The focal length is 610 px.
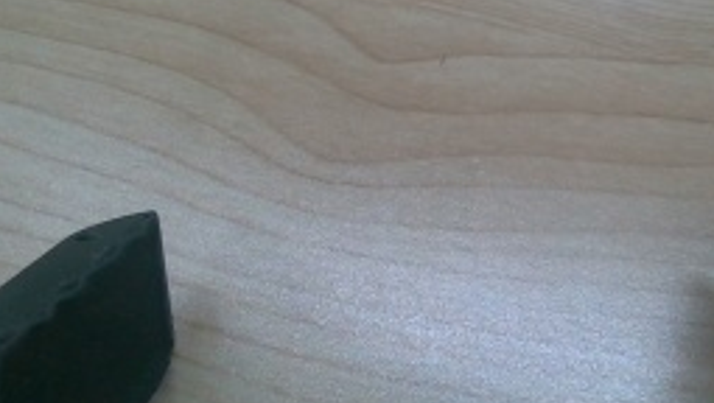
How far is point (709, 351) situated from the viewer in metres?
0.095

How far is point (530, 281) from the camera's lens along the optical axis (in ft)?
0.337

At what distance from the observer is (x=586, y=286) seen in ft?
0.333

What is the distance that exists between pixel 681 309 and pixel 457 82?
0.193 feet

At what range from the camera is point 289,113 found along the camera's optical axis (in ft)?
0.396

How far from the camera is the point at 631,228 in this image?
0.105m

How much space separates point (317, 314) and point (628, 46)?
0.273ft

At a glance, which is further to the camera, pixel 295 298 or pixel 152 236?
pixel 295 298

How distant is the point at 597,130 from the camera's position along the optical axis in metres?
0.114

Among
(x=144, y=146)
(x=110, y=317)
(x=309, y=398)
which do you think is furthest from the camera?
(x=144, y=146)

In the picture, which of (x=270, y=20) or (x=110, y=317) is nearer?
(x=110, y=317)

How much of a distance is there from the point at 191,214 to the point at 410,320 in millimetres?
44

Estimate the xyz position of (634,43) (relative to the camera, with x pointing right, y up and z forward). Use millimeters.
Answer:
(58, 33, 122)

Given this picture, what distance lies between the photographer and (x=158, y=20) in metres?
0.133

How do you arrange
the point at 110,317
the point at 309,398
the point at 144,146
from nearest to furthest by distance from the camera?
the point at 110,317, the point at 309,398, the point at 144,146

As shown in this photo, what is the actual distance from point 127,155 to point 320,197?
38 millimetres

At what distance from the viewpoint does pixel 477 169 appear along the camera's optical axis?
11.2 centimetres

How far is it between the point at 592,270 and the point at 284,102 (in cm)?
6.6

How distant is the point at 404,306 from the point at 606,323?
0.111 feet

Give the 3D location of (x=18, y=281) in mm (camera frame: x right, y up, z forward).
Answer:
(-36, -9, 69)

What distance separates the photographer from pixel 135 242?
7.8 cm

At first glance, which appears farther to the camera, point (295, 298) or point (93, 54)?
point (93, 54)

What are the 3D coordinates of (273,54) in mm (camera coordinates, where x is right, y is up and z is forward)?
(-17, 30, 127)
